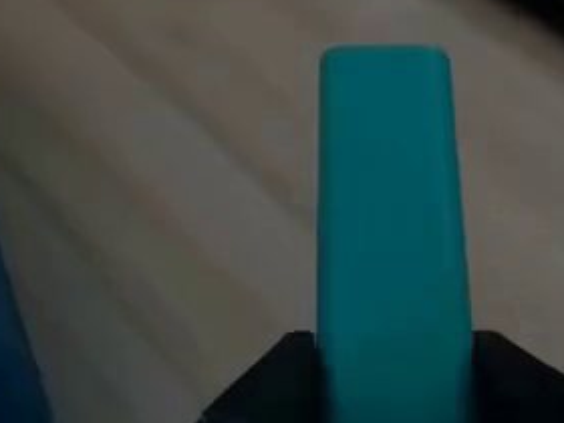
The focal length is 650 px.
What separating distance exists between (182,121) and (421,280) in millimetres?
141

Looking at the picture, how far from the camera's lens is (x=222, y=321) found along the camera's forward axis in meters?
0.183

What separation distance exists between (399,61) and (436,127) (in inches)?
0.62

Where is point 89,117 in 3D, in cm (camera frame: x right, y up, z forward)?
(-6.4, 3.1, 22.6)

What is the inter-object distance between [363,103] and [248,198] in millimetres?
94

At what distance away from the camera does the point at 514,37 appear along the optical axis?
0.815 feet

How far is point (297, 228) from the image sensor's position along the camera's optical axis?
7.88 inches

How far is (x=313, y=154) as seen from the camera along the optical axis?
21.7 cm

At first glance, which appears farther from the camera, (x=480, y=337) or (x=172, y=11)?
(x=172, y=11)

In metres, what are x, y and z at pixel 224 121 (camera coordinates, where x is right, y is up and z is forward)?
(-0.019, 0.030, 0.225)

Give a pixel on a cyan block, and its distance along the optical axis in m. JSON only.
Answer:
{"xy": [383, 226], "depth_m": 0.106}

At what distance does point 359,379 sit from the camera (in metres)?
0.095

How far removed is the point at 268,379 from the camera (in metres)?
0.084

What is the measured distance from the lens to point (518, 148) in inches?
8.56

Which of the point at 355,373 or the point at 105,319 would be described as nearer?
the point at 355,373

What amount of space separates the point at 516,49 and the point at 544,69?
0.014 meters

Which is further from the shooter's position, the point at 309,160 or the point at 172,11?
the point at 172,11

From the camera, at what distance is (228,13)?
0.255m
